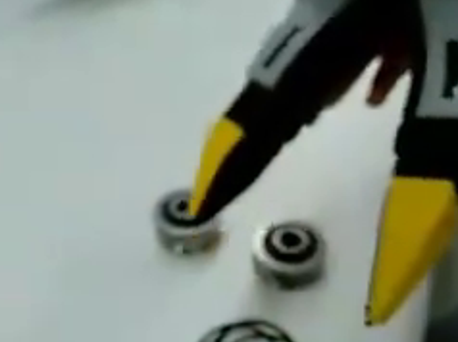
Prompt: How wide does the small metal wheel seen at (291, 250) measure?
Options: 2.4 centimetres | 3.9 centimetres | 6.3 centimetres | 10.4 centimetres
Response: 3.9 centimetres

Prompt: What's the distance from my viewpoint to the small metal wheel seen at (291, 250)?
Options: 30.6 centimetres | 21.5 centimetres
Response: 21.5 centimetres

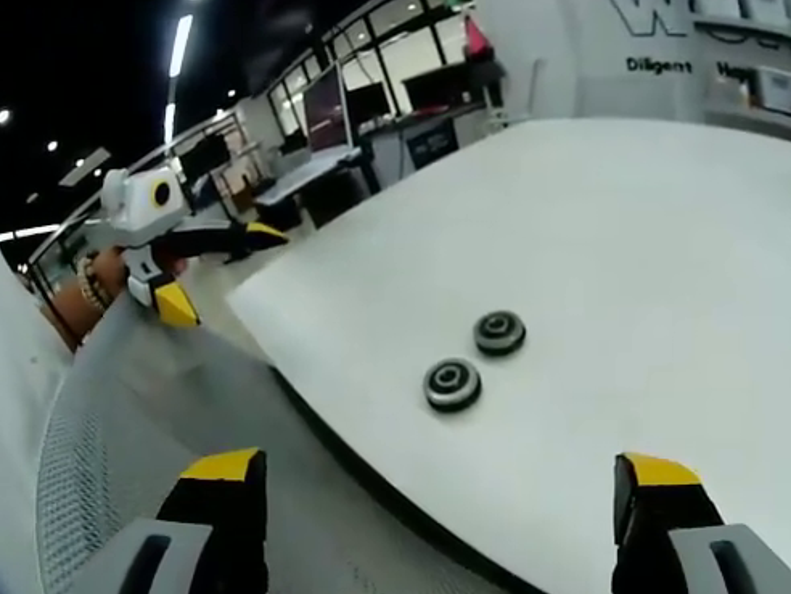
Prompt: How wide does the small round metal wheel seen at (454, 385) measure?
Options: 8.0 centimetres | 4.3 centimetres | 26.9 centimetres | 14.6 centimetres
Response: 4.3 centimetres

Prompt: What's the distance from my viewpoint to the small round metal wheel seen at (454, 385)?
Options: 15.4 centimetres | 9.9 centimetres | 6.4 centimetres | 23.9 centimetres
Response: 23.9 centimetres

